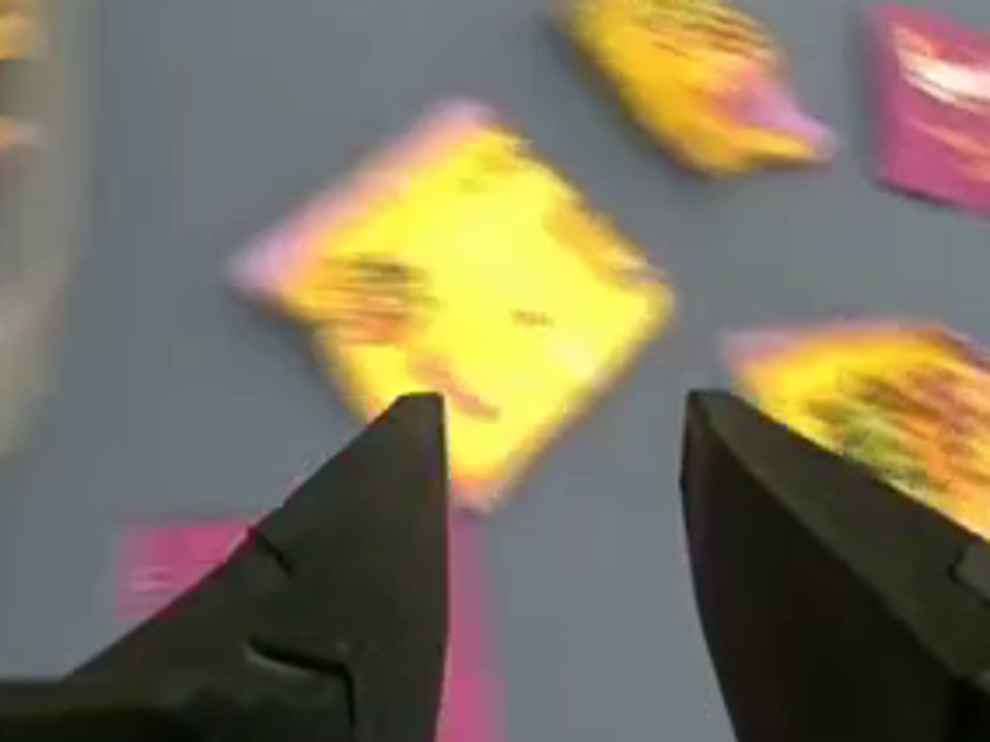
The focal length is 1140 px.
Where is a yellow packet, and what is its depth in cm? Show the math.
Location: (453, 295)
Edge pixels: (348, 182), (578, 412)
Size in pixels = √((578 - 348)² + (412 - 182)²) = 325 px
True size ≈ 8.0 cm
Distance = focal length × true size / size in pixels = 1140 × 8.0 / 325 = 28.1 cm
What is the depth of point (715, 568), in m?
0.092
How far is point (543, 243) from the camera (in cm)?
28.5
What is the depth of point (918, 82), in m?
0.355
